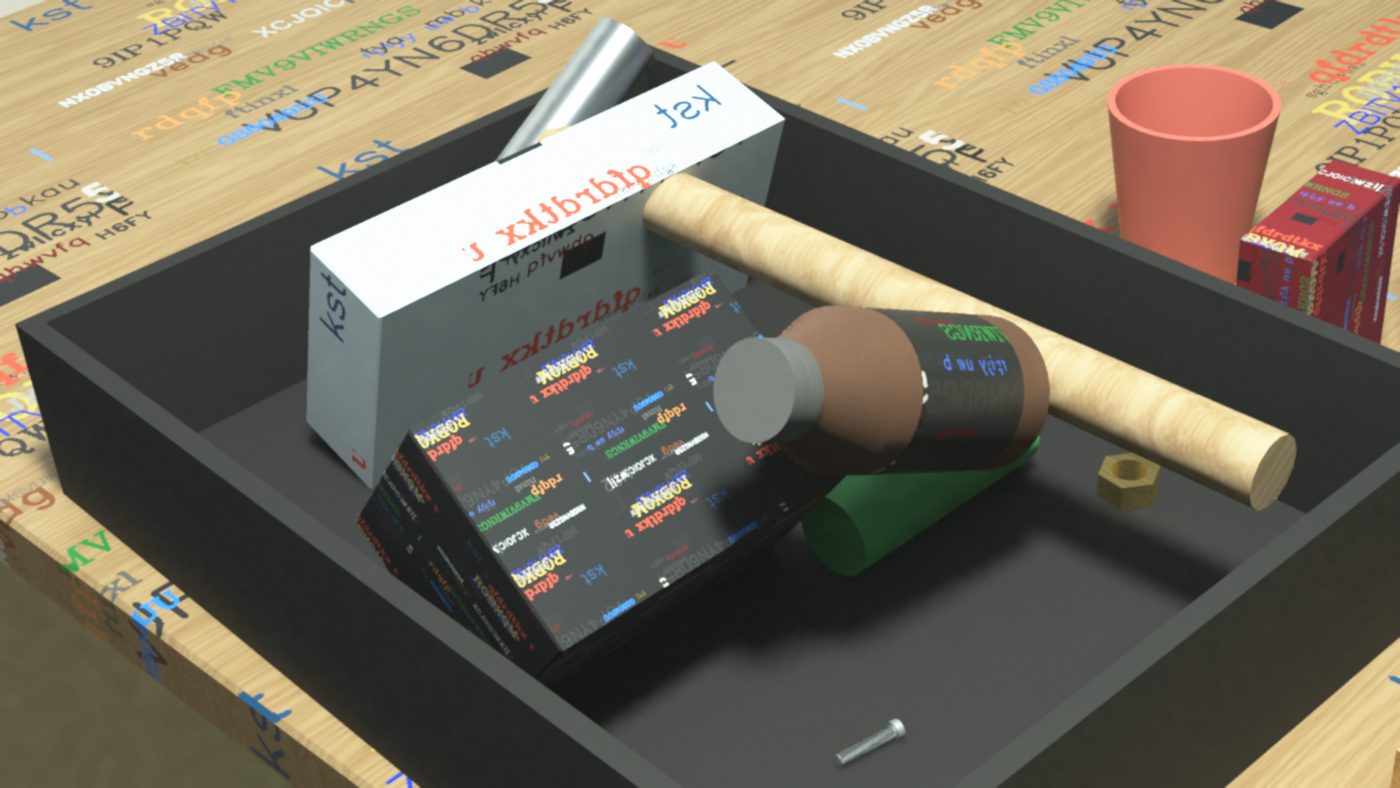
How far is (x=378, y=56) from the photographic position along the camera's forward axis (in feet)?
3.631

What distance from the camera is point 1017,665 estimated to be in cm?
68.5

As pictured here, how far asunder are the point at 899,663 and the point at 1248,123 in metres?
0.301

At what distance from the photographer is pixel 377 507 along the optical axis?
67.2 cm

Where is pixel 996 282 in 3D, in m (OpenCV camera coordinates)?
(0.112, -0.042, 0.808)

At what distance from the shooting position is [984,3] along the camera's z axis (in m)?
1.114

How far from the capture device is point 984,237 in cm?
80.2

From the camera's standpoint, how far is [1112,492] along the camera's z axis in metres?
0.747

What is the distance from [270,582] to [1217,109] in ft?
1.411

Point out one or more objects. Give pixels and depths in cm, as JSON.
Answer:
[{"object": "box", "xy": [589, 489], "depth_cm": 64.5}, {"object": "bolt", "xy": [871, 742], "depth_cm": 65.4}]

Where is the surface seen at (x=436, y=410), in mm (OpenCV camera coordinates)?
(-96, 6, 783)

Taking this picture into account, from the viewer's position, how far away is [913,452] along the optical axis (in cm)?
63.7

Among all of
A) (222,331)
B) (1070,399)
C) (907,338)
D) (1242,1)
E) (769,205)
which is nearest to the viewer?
(907,338)

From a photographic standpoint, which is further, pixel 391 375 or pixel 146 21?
pixel 146 21

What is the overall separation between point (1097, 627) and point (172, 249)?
1.523ft

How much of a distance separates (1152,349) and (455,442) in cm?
26.6

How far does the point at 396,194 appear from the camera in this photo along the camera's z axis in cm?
84.7

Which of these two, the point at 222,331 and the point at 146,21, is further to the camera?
the point at 146,21
